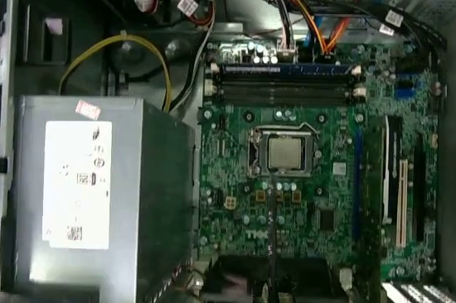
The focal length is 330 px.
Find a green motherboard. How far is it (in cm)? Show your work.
Position in the image: (329, 155)
Endpoints: (200, 158), (436, 165)
Apparent size = √((436 − 200)² + (165 − 158)²) = 236 px
True size ≈ 24.4 cm
Distance from the camera = focal length × true size ÷ apparent size = 330 × 24.4 ÷ 236 = 34.1 cm
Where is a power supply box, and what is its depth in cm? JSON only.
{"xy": [102, 192], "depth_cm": 20.3}
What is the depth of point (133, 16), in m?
0.334
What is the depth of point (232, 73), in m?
0.335
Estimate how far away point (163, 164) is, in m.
0.250
